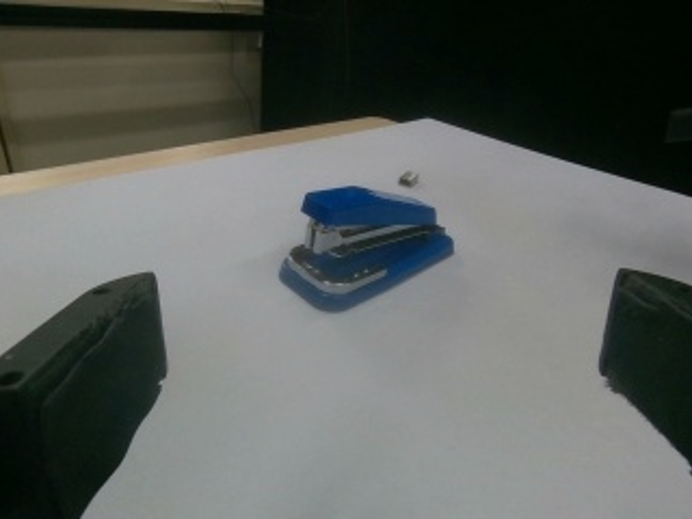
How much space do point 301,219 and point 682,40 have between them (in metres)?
0.767

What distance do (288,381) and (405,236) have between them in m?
0.142

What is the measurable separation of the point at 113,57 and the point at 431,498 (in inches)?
62.99

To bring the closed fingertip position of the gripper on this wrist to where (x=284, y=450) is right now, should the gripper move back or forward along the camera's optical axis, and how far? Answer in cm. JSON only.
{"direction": "forward", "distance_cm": 8.3}

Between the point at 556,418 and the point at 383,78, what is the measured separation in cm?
114.9

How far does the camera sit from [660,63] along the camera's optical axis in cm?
79.4

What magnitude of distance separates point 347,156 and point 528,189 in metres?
0.201

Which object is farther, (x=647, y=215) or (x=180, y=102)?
(x=180, y=102)

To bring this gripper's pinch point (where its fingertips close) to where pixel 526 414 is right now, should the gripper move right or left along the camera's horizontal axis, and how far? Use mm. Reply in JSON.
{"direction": "right", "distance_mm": 81}

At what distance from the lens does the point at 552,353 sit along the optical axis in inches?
10.70

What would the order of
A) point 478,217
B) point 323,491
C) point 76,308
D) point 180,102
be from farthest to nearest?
point 180,102
point 478,217
point 323,491
point 76,308

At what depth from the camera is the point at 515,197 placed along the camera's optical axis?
47.9 centimetres

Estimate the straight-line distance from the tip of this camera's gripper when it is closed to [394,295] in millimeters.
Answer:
194

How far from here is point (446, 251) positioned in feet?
1.157

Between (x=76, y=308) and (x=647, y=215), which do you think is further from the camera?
(x=647, y=215)

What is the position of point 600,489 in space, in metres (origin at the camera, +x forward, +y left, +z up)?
(0.198, -0.107, -0.097)

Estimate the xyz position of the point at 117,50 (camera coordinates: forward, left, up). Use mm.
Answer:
(1410, 697, 638)

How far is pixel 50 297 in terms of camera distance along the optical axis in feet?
0.867

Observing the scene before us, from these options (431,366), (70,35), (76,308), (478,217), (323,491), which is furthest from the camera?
(70,35)

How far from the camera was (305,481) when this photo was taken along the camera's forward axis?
0.610 feet

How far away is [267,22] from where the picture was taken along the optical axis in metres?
1.509

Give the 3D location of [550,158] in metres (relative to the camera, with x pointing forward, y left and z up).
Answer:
(0.613, -0.265, 0.131)

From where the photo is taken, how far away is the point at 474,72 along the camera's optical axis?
3.431ft

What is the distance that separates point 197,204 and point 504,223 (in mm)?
268

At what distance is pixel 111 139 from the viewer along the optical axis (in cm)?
150.2

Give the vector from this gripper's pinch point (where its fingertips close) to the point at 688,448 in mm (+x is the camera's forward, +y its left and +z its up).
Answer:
(-41, -46, -22)

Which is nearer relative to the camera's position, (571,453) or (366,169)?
(571,453)
